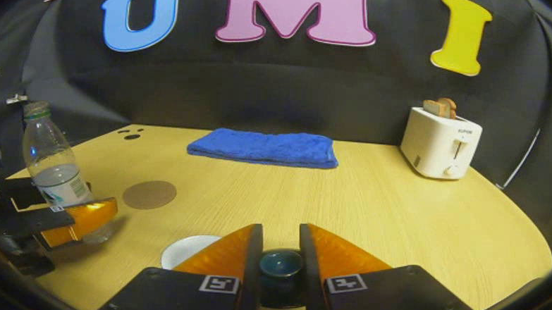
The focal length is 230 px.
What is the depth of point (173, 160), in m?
0.494
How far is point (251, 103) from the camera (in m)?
0.626
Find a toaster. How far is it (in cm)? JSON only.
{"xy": [440, 143], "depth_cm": 37.7}
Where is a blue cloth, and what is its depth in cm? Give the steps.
Position in the image: (264, 148)
Edges: (192, 142), (333, 152)
Span in the image = √((333 - 192)² + (152 - 142)²) = 141 px
Actual span ≈ 35.4 cm
Depth = focal length × actual span / span in the image = 230 × 35.4 / 141 = 57.7 cm
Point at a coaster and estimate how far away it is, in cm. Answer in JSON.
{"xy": [149, 194], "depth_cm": 35.3}
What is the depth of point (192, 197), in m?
0.358
